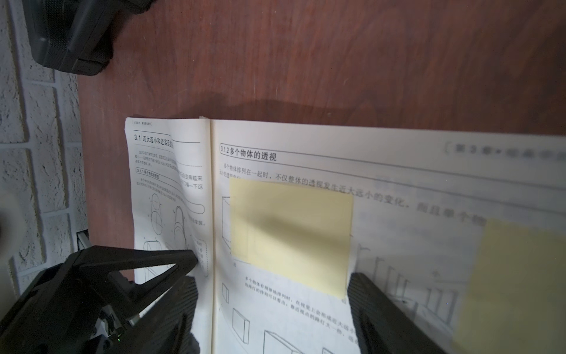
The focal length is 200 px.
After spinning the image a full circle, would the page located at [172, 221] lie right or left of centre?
left
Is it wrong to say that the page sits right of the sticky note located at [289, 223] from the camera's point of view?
yes
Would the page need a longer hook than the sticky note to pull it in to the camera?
yes
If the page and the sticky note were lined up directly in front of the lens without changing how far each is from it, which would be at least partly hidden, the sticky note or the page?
the page
